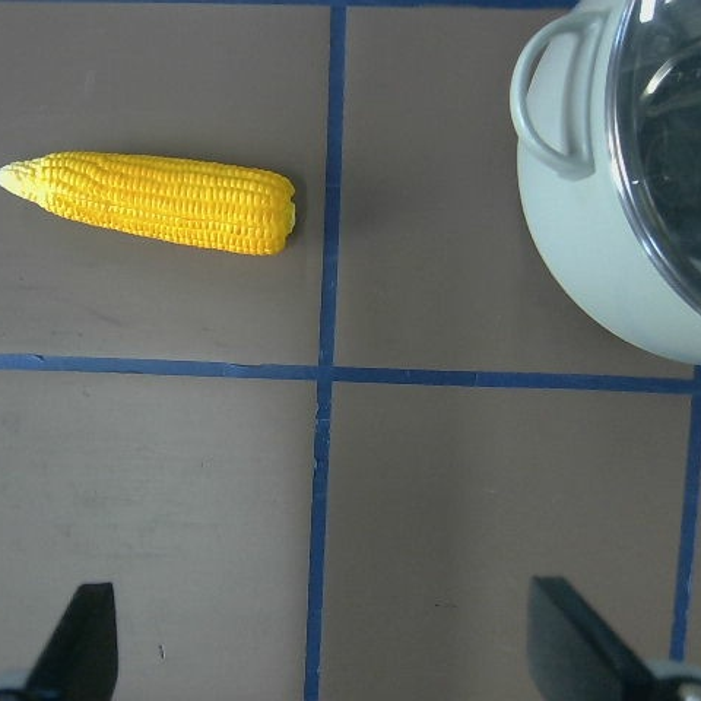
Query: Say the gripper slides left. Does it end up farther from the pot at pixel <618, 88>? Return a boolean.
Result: true
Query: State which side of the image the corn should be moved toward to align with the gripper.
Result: right
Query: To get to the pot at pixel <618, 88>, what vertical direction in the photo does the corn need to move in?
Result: up
